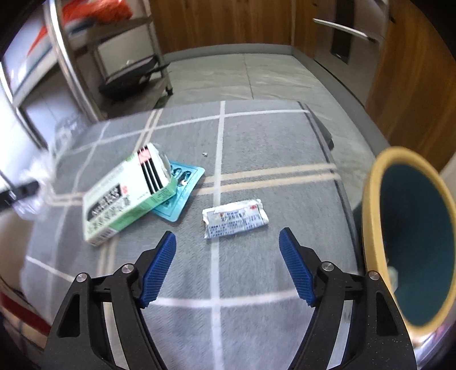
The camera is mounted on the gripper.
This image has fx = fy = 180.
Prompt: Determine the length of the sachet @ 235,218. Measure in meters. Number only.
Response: 0.056

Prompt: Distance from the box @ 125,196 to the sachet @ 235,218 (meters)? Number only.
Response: 0.114

